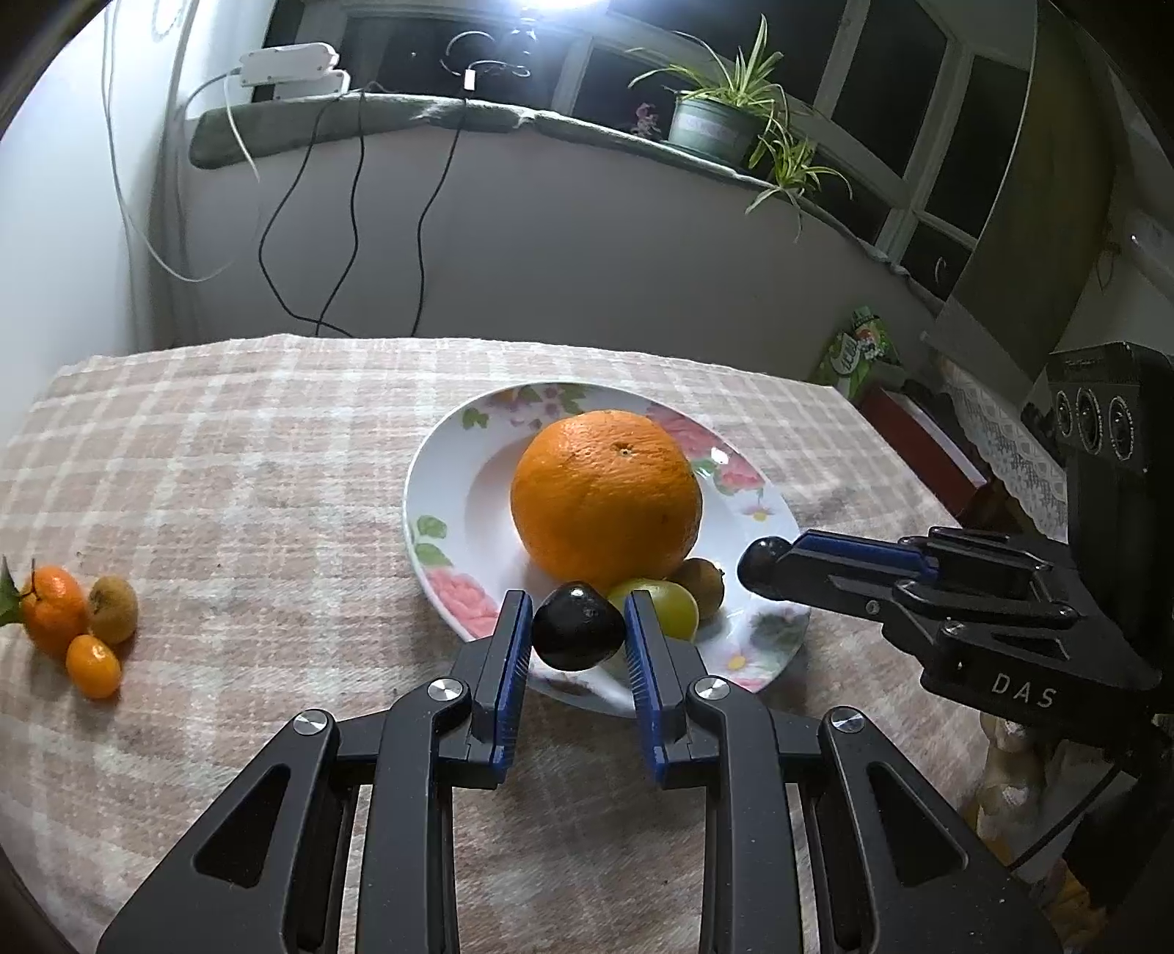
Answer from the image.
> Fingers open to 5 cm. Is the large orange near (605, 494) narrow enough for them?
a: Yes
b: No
b
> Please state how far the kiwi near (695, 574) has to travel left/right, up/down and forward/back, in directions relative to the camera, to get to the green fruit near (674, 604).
1.6 cm to the left, 0.2 cm down, 3.6 cm back
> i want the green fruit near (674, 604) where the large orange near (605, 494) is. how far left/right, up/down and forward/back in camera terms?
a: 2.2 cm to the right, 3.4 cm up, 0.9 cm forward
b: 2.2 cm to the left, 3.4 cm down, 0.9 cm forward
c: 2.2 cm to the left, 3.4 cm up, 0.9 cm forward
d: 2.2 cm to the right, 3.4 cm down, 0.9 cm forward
c
